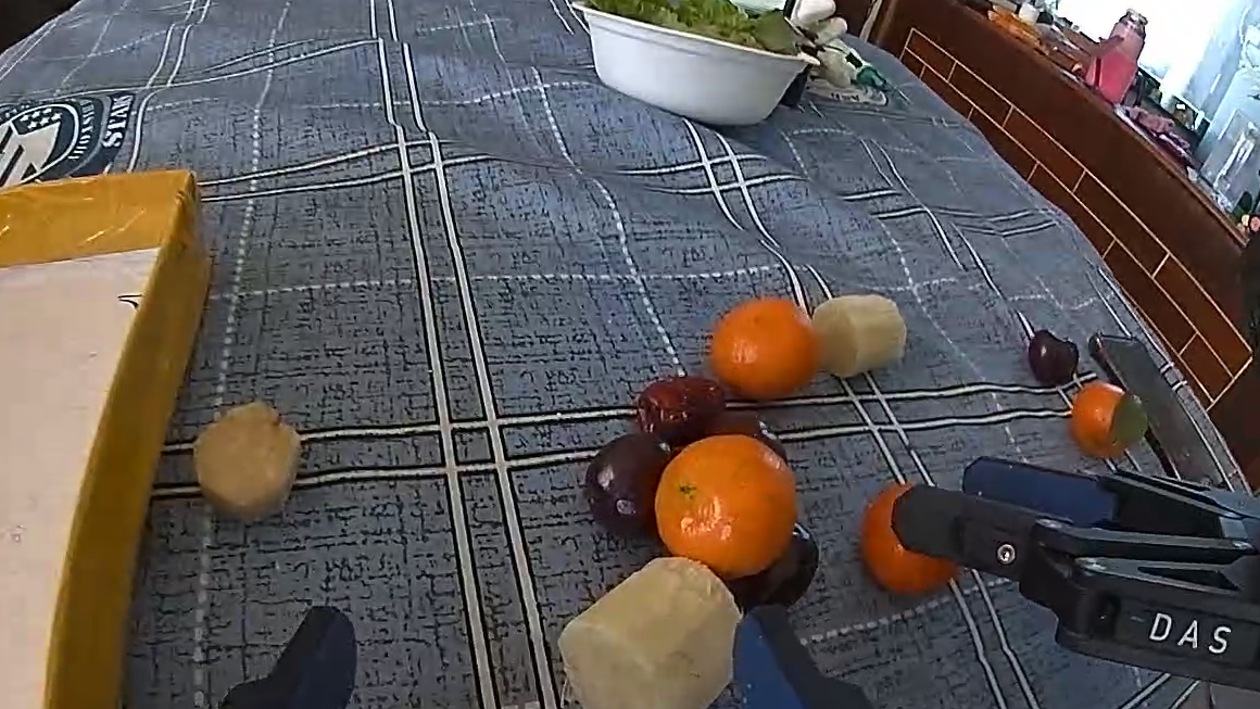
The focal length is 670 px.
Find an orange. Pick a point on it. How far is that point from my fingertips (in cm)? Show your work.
Where the fingertips would meet: pixel (544, 613), depth ~ 13.1 cm
Orange: pixel (726, 495), depth ~ 14.7 cm
Forward = object depth - fingertip depth = 14.7 - 13.1 = 1.6 cm
Right of the fingertips ~ 4.1 cm
Down from the fingertips ~ -2.2 cm
Straight-line distance = sqrt(forward**2 + right**2 + down**2) = sqrt(1.6**2 + 4.1**2 + (-2.2)**2) = 4.9 cm
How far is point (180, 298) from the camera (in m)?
0.19
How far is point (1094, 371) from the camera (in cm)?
29.5
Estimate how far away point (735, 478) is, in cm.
14.9
